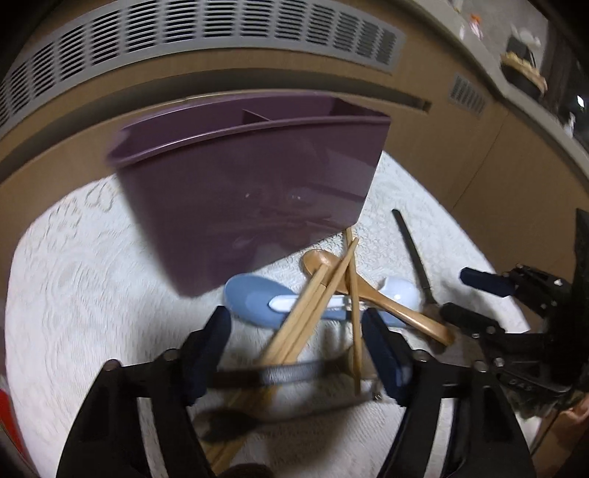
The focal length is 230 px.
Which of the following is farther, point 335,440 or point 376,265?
point 376,265

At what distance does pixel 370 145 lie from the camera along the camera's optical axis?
0.478 ft

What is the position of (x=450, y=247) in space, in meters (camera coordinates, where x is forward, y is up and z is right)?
(0.235, 0.002, 0.193)

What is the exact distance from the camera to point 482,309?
18.6 centimetres

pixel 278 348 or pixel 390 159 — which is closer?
pixel 278 348

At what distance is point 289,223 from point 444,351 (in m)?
0.17

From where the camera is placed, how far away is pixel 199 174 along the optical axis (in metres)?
0.09

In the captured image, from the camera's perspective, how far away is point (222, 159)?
3.64 inches

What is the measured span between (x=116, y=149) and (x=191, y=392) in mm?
116

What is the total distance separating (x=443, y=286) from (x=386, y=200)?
0.407ft

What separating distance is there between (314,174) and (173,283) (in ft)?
0.38

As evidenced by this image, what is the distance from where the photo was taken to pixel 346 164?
14.3 cm

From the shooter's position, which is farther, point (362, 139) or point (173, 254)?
point (362, 139)

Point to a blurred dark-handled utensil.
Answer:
(265, 374)

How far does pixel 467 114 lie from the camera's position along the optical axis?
1.283ft

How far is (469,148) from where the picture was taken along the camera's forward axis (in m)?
0.53

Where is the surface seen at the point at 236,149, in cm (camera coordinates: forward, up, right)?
(9.3, 4.5, -2.7)

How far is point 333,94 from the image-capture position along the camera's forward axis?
25.2 cm
